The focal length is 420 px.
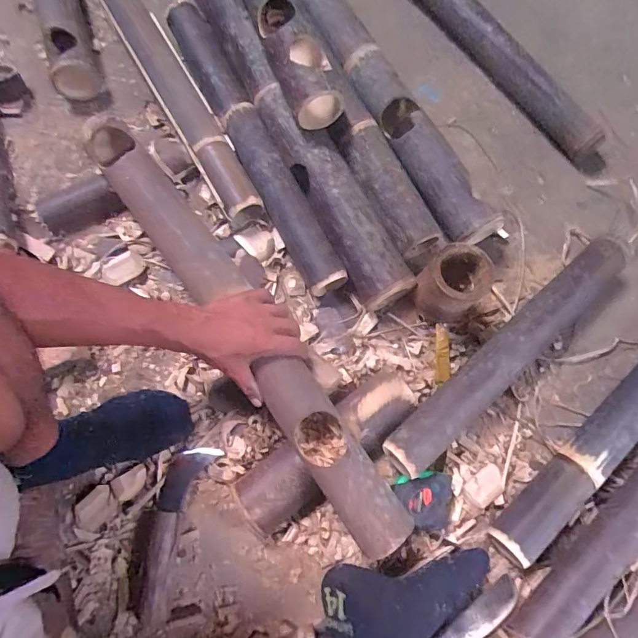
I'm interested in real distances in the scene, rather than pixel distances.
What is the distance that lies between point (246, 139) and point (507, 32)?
502mm

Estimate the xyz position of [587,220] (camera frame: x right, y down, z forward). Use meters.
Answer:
(0.482, -0.176, 0.761)

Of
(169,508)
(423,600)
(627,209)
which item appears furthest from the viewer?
(627,209)

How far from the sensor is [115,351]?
2.117 feet

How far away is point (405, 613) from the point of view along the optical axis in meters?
0.496

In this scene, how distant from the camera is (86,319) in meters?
0.426

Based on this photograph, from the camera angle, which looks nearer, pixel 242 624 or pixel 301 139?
pixel 242 624

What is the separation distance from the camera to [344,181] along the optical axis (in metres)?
0.655

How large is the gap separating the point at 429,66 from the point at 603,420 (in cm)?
65.4

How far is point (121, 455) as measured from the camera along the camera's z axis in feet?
1.926

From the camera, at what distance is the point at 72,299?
0.433 metres

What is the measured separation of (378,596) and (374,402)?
0.233m

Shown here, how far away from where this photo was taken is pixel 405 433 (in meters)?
0.563

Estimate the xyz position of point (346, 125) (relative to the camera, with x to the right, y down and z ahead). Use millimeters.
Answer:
(44, -308, 673)

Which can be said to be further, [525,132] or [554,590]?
[525,132]

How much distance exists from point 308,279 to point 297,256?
4.1 cm

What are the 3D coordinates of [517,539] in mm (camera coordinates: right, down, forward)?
(254, 283, 543)

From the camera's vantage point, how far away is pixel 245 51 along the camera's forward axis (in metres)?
0.728

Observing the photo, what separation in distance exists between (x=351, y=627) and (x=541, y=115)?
2.766 feet

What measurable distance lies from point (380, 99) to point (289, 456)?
63.0cm

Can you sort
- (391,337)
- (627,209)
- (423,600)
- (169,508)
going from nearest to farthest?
(423,600) → (169,508) → (391,337) → (627,209)

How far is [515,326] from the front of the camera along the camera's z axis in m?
0.618

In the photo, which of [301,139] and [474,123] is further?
[474,123]
